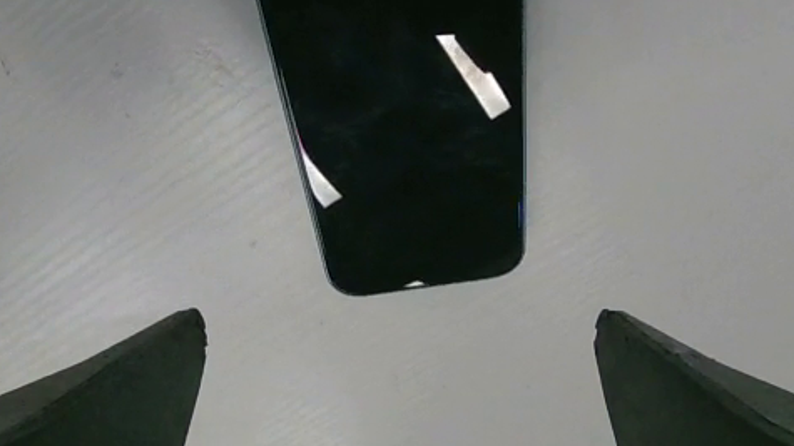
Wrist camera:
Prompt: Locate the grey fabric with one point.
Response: can't see any grey fabric

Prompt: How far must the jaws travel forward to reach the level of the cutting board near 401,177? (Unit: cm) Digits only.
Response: not in this picture

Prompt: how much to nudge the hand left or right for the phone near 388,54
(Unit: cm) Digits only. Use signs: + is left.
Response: 0.4

